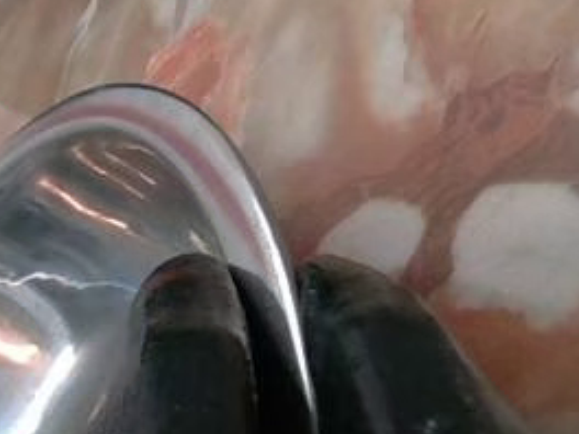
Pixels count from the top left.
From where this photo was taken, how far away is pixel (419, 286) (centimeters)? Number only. 14.5
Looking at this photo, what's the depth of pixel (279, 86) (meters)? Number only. 0.201
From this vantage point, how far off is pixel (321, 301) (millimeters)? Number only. 83
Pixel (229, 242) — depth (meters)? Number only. 0.107
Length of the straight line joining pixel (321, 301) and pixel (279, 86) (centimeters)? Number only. 12.4
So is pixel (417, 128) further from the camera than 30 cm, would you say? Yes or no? No.
